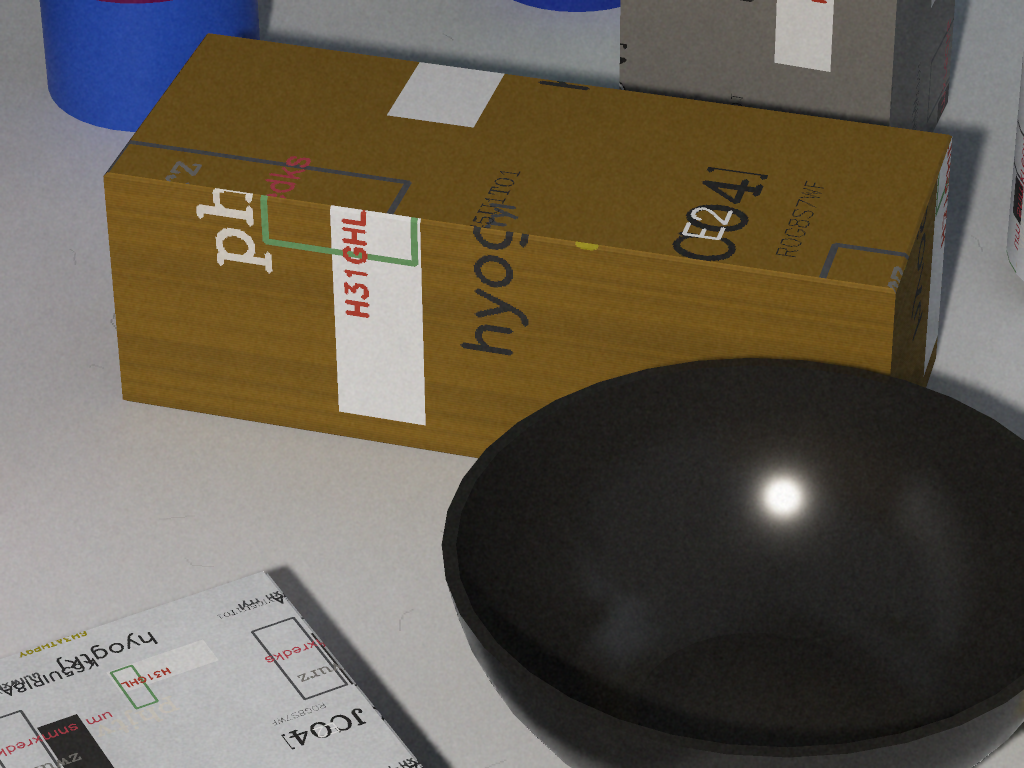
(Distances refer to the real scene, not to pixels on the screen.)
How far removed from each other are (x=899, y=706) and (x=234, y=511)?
0.167 meters

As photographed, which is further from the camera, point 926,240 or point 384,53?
point 384,53

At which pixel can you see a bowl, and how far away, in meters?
[749, 570], 0.787 meters

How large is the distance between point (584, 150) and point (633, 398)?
7.7 centimetres

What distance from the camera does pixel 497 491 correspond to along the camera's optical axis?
29.82 inches

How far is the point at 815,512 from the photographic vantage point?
2.585 feet

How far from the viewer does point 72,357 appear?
876 millimetres

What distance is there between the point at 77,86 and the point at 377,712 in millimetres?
297

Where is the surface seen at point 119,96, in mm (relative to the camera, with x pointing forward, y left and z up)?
(959, 107, 78)

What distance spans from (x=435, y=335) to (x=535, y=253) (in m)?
0.036

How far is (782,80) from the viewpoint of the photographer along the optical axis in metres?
0.903

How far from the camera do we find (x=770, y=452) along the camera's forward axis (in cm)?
78.9

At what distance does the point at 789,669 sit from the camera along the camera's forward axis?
2.519 feet

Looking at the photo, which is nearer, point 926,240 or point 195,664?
point 195,664

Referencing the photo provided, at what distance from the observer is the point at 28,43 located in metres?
1.006

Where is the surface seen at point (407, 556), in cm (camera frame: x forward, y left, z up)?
(80.8, 2.4, -4.0)

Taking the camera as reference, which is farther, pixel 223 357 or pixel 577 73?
pixel 577 73

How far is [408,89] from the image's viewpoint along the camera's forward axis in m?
0.853
